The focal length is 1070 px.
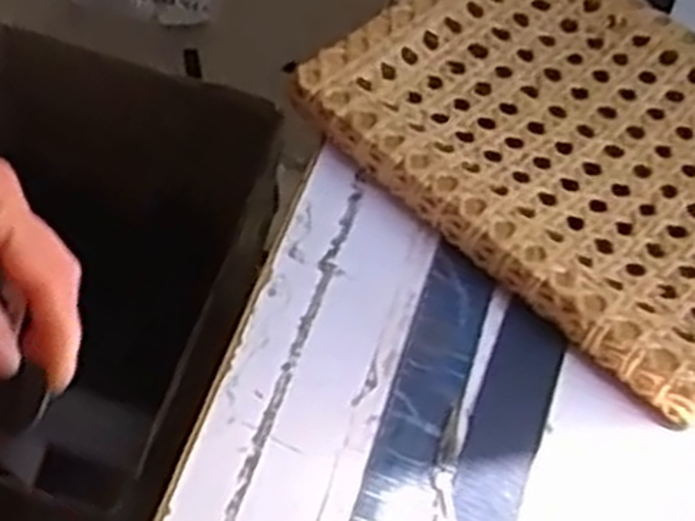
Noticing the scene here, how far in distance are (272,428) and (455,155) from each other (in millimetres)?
213

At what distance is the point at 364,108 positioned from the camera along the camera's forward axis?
0.687 meters

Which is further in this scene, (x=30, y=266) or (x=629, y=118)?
(x=629, y=118)

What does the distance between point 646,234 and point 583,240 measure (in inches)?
1.70

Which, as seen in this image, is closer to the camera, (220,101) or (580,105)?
(580,105)

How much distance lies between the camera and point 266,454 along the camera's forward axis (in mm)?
570

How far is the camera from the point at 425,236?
2.221 ft

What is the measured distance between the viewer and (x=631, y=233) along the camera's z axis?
0.686 metres

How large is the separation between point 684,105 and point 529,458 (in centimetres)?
28.5

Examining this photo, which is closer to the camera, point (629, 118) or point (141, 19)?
point (629, 118)

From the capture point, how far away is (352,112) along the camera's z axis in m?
0.682

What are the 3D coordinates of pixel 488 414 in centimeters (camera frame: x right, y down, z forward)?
(7.6, 8.5, 62.1)

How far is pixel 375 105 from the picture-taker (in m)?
0.690

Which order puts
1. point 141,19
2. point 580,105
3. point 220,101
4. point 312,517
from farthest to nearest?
point 141,19
point 220,101
point 580,105
point 312,517

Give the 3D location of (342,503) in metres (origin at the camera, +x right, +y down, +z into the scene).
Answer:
(-0.004, 0.125, 0.566)

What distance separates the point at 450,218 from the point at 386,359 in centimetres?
9.9

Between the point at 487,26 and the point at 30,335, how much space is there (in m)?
0.461

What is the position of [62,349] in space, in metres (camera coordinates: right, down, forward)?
(-0.110, 0.035, 0.407)

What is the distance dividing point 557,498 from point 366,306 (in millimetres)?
145

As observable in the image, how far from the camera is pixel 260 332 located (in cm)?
61.4

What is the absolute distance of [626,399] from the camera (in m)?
0.637

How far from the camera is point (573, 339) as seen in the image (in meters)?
0.641

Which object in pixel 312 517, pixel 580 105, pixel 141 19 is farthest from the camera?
pixel 141 19
